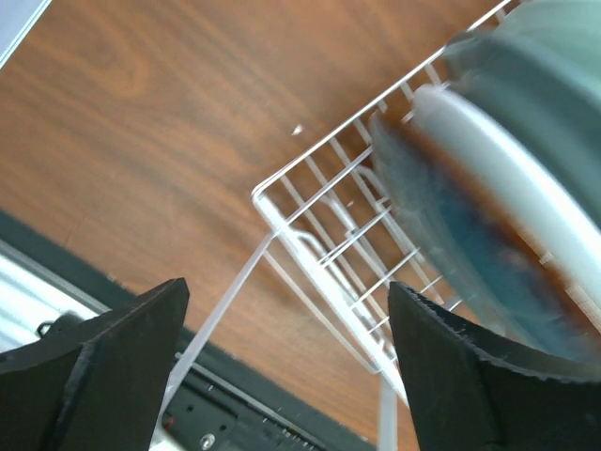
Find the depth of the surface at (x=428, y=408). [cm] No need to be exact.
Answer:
10cm.
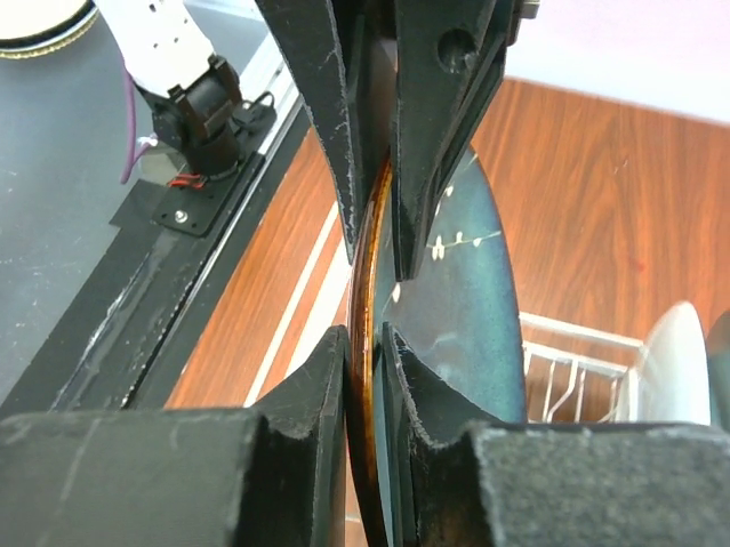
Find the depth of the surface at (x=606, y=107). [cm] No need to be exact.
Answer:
57cm.
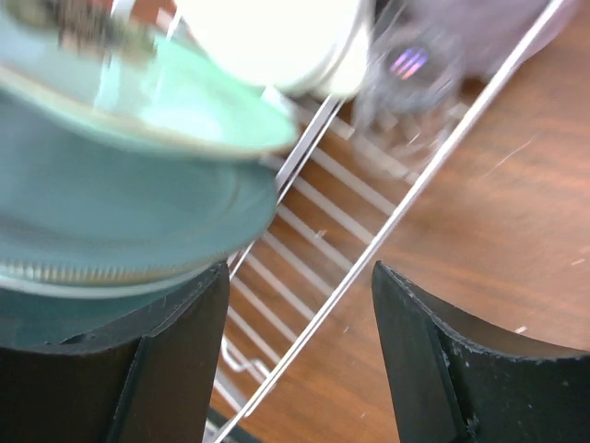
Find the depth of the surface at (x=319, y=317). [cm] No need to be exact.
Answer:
33cm.
